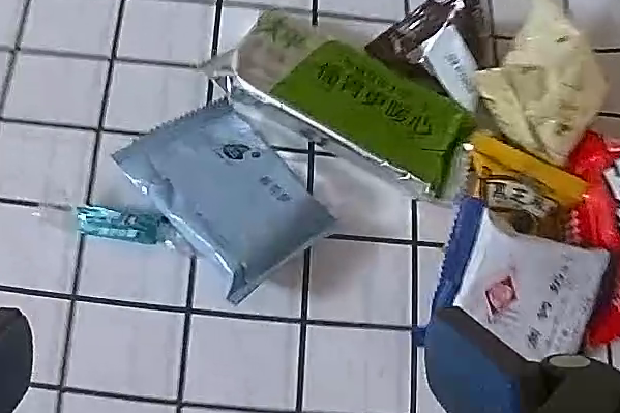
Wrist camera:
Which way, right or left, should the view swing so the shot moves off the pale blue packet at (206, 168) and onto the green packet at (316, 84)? right
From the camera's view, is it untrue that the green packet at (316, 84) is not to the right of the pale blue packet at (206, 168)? yes
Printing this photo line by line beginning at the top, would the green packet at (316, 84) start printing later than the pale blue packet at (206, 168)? no
